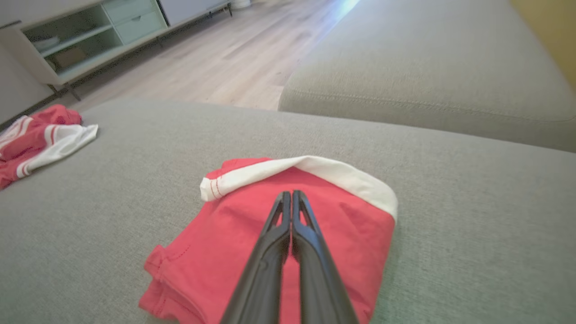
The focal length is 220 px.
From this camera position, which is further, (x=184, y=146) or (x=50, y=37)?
(x=50, y=37)

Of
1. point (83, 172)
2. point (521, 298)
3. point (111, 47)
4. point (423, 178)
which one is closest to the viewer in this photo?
point (521, 298)

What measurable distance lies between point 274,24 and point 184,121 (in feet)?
7.232

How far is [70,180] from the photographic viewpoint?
29.9 centimetres

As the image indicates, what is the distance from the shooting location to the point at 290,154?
26.5 centimetres

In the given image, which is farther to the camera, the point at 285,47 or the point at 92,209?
the point at 285,47

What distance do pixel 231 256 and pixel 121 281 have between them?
121 millimetres

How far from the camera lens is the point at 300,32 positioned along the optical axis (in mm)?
1828

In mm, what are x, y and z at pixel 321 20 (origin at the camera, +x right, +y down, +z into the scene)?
(299, -1438, 1974)

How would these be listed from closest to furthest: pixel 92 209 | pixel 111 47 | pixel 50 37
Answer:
pixel 92 209 < pixel 50 37 < pixel 111 47

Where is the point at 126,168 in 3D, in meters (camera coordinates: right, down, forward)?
(-0.217, -0.015, 0.294)

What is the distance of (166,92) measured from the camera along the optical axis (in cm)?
141.0

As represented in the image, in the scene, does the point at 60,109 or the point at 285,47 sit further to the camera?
the point at 285,47

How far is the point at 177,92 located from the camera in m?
1.393

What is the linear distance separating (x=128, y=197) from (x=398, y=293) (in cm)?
29.0

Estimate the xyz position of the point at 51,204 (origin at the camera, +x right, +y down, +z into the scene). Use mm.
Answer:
(-305, 32, 272)

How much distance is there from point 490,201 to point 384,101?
0.898 feet

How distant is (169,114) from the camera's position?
0.400 meters

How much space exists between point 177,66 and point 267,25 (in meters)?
0.976

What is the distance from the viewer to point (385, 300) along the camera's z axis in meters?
0.152

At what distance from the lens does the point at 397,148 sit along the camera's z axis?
0.854 ft

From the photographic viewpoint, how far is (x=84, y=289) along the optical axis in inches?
7.50

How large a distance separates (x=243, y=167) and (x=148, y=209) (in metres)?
0.128
